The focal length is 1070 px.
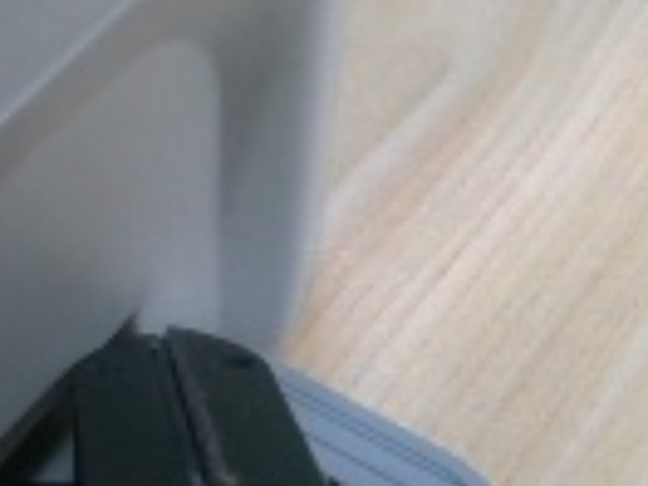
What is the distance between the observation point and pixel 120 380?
0.283ft

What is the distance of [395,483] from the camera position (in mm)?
117

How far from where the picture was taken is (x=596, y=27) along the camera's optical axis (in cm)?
18.1

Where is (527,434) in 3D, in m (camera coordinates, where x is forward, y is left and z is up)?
(0.131, -0.023, -0.023)

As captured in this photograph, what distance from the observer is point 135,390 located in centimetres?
8.5

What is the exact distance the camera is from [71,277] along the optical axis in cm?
8.1

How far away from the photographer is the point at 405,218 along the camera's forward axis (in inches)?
6.05

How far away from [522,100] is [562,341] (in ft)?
0.143

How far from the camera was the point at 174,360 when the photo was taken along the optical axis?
3.56 inches

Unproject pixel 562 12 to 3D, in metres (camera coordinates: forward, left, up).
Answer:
(0.183, -0.035, 0.035)

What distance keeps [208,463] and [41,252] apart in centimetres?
1.9

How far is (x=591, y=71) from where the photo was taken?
0.174 m

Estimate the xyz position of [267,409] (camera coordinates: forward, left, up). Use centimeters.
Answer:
(8.5, 0.5, -1.3)

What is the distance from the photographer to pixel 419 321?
142 mm
